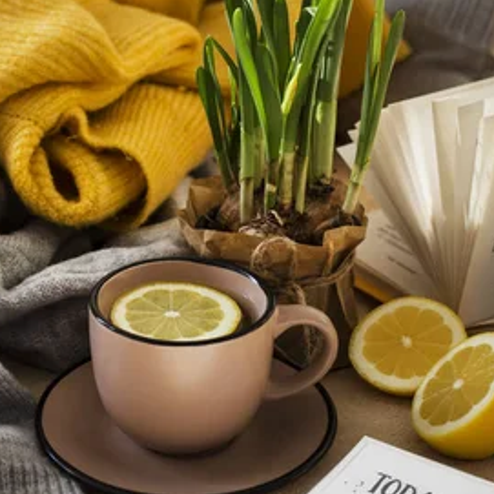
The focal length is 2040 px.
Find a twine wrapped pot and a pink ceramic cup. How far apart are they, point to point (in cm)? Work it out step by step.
Twine wrapped pot: at (285, 267), depth ≈ 112.3 cm
Pink ceramic cup: at (195, 369), depth ≈ 102.5 cm
Offset in the image plane ≈ 6.4 cm
Depth offset = 112.3 - 102.5 = 9.8 cm
Distance = sqrt(offset in the image plane^2 + depth offset^2) = sqrt(6.4^2 + 9.8^2) = 11.7 cm
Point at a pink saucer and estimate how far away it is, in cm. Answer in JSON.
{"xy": [183, 476], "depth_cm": 105.2}
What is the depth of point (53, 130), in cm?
127.4
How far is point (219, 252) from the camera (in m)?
1.130
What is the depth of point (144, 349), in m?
1.024
